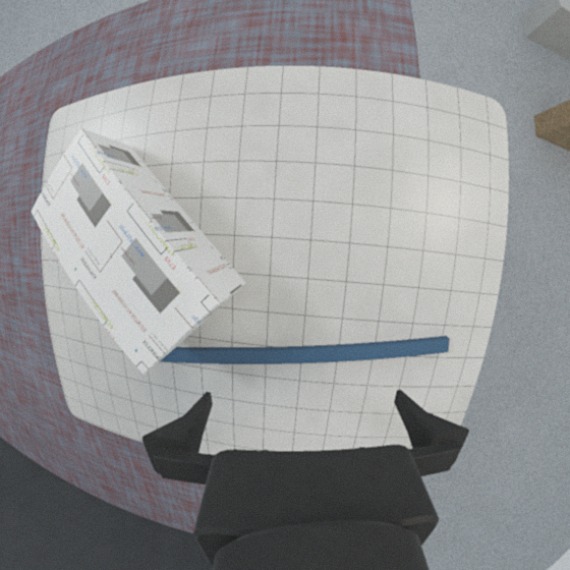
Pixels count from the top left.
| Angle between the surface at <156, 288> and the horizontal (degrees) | 0 |
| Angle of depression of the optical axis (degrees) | 77 |
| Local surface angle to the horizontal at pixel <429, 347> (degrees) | 0 |
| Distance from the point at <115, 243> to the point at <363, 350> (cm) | 18 |
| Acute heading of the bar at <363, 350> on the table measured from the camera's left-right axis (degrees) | 5 |
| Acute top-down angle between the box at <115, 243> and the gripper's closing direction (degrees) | 48 |
